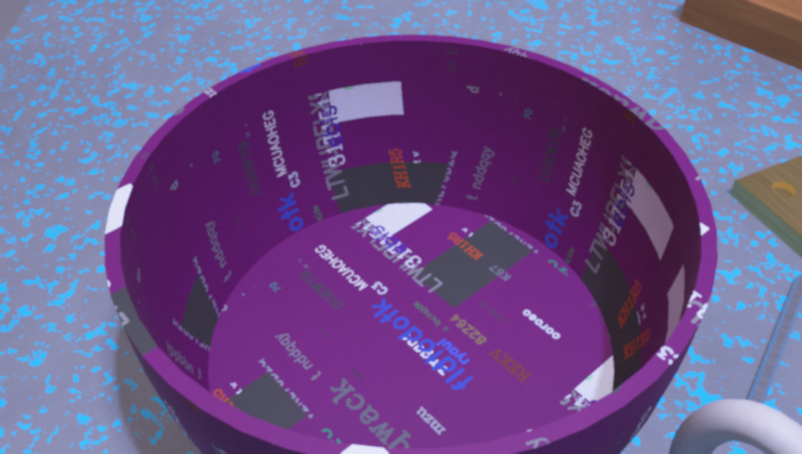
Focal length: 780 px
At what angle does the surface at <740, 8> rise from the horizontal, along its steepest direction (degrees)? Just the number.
90
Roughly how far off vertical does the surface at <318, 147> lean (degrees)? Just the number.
9
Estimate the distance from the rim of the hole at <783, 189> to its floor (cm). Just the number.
0.3
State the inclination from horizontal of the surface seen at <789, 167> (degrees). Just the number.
0
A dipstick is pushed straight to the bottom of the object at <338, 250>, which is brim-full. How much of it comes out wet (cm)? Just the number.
7.3
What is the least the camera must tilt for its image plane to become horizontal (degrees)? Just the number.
45
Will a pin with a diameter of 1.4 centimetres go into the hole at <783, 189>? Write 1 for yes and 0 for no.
0
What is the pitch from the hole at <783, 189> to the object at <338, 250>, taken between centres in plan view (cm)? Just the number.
17.7
